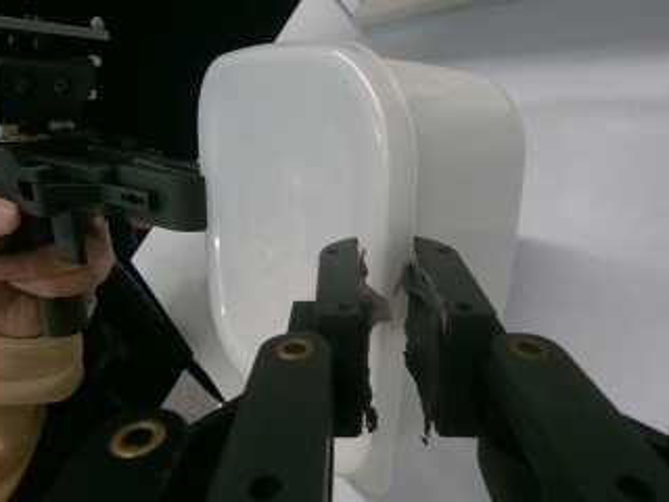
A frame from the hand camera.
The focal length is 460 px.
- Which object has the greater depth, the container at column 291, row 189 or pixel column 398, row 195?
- the container at column 291, row 189
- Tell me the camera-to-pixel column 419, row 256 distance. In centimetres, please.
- 9.6 centimeters
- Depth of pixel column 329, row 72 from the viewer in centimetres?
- 10.8 centimeters
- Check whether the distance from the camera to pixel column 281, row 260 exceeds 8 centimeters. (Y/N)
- Y
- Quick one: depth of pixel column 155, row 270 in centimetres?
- 44.5 centimeters
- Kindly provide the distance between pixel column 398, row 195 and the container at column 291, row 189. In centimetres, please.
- 6.2 centimeters
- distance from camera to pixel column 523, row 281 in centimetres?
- 18.3 centimeters
